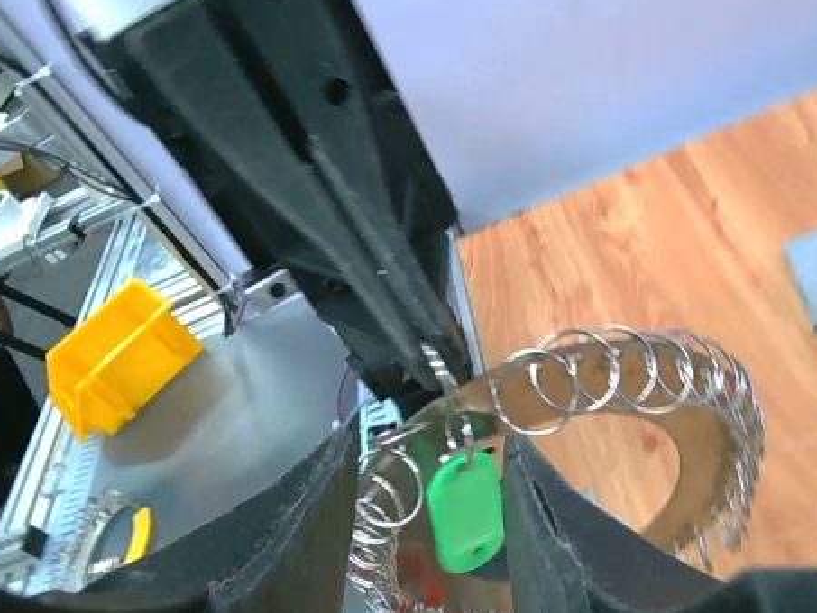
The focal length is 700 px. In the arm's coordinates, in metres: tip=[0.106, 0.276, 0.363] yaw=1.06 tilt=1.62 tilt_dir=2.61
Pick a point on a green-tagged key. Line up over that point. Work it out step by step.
Green-tagged key: pixel (466, 491)
Where the gripper would land: below the picture
Error right in the picture: about -0.007 m
Error up in the picture: about 0.016 m
Picture right, in the arm's axes = (cos(yaw), sin(yaw)) = (cos(1.06), sin(1.06)) = (0.489, 0.872)
Picture up, in the arm's axes = (-sin(yaw), cos(yaw)) = (-0.872, 0.489)
Move = error right * picture right + error up * picture up = -0.007 * (0.489, 0.872) + 0.016 * (-0.872, 0.489) = (-0.017, 0.002) m
Target = tip + move = (0.106, 0.276) + (-0.017, 0.002) = (0.089, 0.278) m
Length of the move = sqrt((-0.017)^2 + 0.002^2) = 0.017 m
Lined up to begin with (within 0.02 m)? 0.017 < 0.02, so yes
